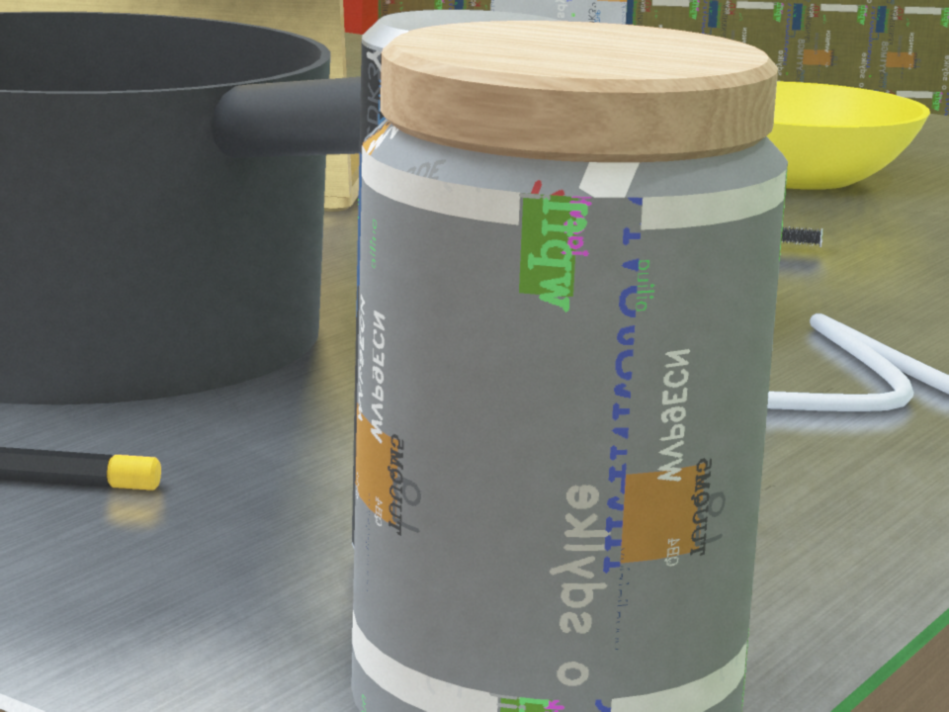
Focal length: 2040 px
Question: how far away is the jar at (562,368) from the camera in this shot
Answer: 36.8 centimeters

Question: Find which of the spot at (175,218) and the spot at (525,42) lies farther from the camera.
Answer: the spot at (175,218)

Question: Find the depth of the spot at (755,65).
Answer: 37.8 centimeters

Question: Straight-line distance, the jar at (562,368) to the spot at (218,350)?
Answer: 28.0 centimeters

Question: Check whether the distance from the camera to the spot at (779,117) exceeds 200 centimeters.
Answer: nope

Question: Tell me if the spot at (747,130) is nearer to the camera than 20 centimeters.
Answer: nope

